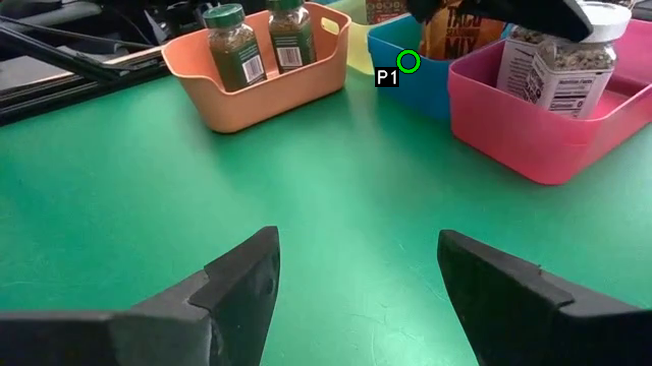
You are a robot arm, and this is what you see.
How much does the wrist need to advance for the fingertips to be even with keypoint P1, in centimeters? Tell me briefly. About 25.6 cm along the axis.
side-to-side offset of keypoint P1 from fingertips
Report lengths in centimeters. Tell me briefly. 6.5 cm to the right.
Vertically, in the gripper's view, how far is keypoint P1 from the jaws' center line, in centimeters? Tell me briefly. Just 5.4 cm up.
